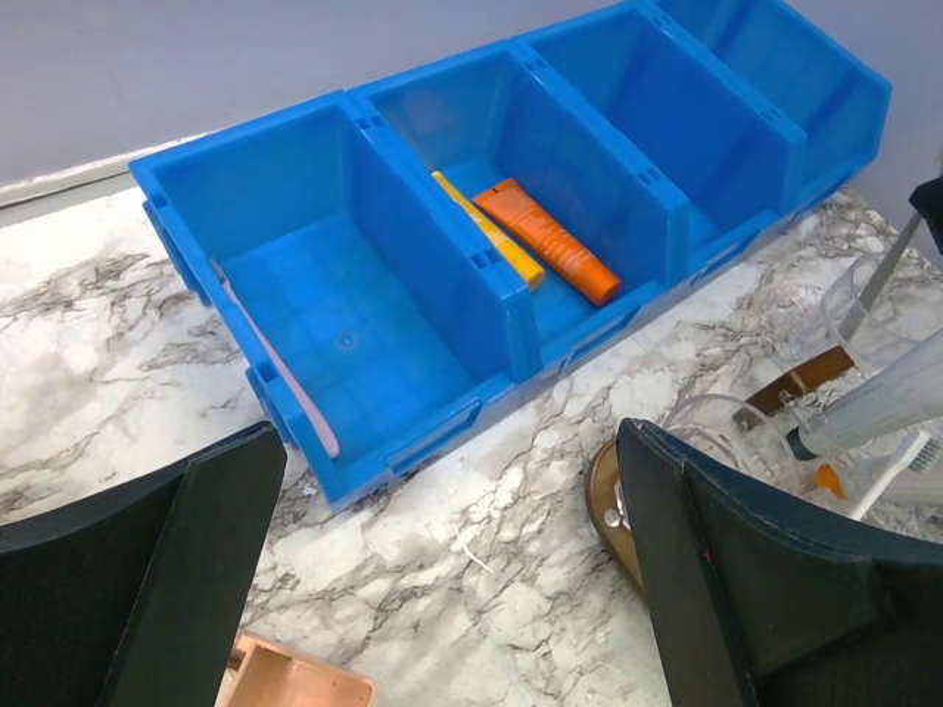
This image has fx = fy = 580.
Question: How wide does the blue bin @ (377,302) measure?
Answer: 14.8 cm.

Question: Estimate the actual length of the blue bin @ (377,302).
Answer: 24.9 cm.

Question: Which is the far one, the toothbrush @ (918,452) or the orange tube?
Answer: The orange tube.

